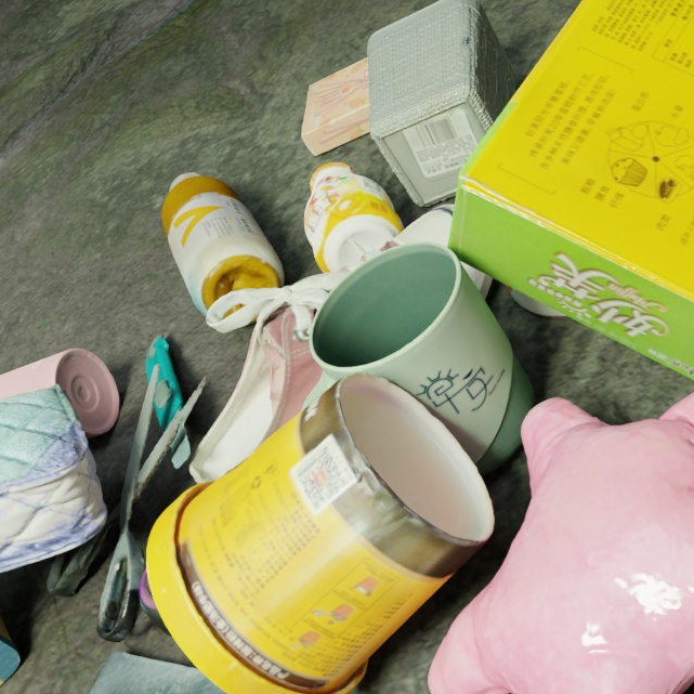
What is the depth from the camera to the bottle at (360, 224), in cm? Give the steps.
Edges: (321, 165), (368, 257)
True span parallel to the image plane ≈ 7.2 cm
Span in the image = √((368 − 321)² + (257 − 165)²) = 103 px
Focal length ≈ 990 px
Depth = focal length × true span / span in the image = 990 × 7.2 / 103 = 69.2 cm
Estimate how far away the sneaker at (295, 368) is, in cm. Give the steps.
Edges: (447, 203), (195, 481)
True span parallel to the image plane ≈ 22.2 cm
Span in the image = √((447 − 195)² + (481 − 203)²) = 375 px
Depth = focal length × true span / span in the image = 990 × 22.2 / 375 = 58.6 cm
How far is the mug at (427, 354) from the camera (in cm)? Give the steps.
Edges: (316, 315), (535, 399)
True span parallel to the image plane ≈ 11.9 cm
Span in the image = √((535 − 316)² + (399 − 315)²) = 235 px
Depth = focal length × true span / span in the image = 990 × 11.9 / 235 = 50.1 cm
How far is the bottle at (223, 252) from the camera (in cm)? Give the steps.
Edges: (188, 172), (240, 289)
True span parallel to the image plane ≈ 9.7 cm
Span in the image = √((240 − 188)² + (289 − 172)²) = 128 px
Depth = focal length × true span / span in the image = 990 × 9.7 / 128 = 75.0 cm
